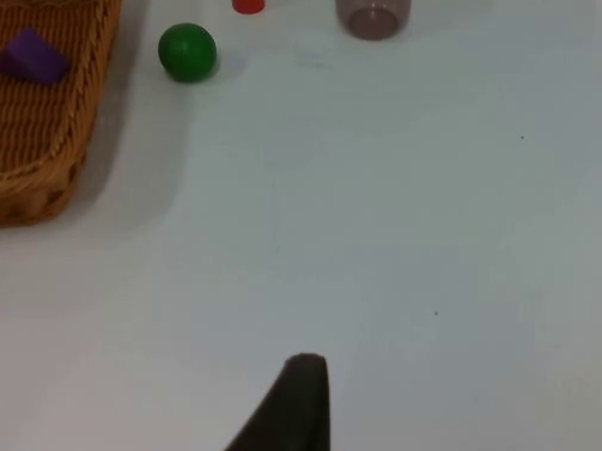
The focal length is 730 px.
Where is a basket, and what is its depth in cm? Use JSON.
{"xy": [28, 195], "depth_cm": 45.2}
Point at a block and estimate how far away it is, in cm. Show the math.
Location: (30, 56)
Opposite edges: (19, 79), (48, 44)
Size in the image = √((48 - 19)² + (79 - 44)²) = 45 px
Real size ≈ 3.5 cm
Distance from the camera = focal length · real size / size in the image = 730 · 3.5 / 45 = 56.8 cm
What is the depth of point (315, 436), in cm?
9.1
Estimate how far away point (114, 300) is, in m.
0.45
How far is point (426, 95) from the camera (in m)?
0.58
